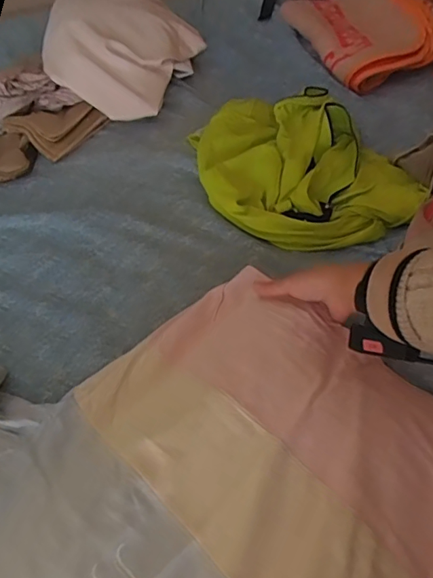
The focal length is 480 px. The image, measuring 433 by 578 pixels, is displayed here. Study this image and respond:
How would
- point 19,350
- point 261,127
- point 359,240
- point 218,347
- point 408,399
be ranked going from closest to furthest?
point 408,399
point 218,347
point 19,350
point 359,240
point 261,127

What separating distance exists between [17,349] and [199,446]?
1.040 feet

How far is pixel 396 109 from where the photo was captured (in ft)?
2.990

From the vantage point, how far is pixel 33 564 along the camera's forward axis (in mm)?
449

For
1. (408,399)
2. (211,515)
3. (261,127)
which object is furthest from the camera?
(261,127)

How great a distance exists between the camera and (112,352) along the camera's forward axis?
0.653 m

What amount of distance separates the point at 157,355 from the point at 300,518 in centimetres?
26.0

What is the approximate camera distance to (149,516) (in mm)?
465

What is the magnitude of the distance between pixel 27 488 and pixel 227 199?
0.489m

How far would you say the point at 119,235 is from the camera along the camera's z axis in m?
0.781

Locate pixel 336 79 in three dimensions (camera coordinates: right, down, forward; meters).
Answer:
(0.246, -0.430, 0.984)

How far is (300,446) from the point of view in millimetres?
491

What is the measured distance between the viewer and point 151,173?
2.875ft

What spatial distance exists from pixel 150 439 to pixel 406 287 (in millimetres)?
302

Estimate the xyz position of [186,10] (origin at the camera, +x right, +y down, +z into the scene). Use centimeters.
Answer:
(-8.5, -78.5, 135.2)

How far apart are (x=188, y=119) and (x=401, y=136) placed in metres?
0.412

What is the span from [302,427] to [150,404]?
17.2cm

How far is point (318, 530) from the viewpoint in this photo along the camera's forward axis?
1.468 ft

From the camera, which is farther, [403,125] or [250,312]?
[403,125]

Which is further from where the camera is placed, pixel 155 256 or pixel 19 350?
pixel 155 256

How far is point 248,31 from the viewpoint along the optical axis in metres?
1.166

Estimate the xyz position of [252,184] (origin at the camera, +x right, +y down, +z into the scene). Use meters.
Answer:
(0.061, -0.175, 0.809)

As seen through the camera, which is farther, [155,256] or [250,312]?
[155,256]
